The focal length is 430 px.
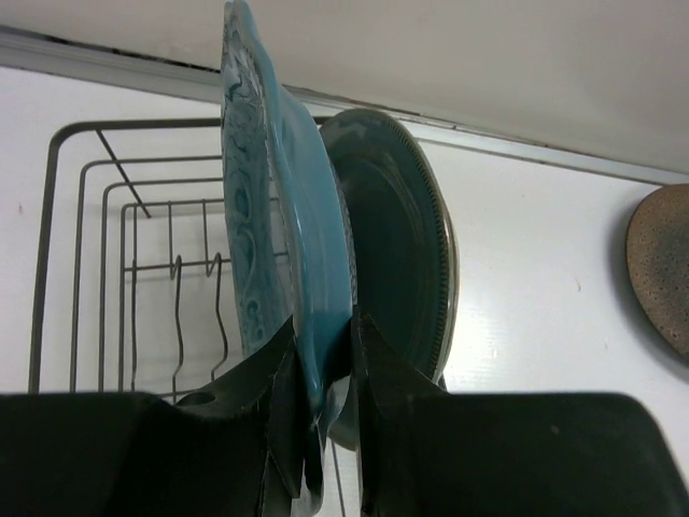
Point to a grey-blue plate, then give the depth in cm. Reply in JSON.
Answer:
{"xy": [401, 238], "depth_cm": 22.7}

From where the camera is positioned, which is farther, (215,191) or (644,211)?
(644,211)

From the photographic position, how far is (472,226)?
46.7cm

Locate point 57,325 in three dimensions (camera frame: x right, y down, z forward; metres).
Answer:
(-0.245, 0.055, 0.357)

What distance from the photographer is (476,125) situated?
21.07 inches

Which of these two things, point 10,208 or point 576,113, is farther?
point 576,113

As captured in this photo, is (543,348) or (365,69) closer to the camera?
(543,348)

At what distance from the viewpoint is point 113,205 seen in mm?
403

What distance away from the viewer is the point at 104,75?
45.3cm

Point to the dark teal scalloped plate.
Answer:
[264,215]

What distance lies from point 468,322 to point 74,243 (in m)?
0.380

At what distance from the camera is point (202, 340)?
372mm

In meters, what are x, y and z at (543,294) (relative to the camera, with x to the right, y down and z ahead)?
(0.211, 0.035, 0.454)

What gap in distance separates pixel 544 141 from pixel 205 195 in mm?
427

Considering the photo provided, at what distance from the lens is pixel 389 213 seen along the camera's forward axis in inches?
9.38

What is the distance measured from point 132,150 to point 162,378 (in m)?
0.230

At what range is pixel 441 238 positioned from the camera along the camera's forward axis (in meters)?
0.202

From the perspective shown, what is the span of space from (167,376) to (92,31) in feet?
1.214

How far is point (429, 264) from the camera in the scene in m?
0.207
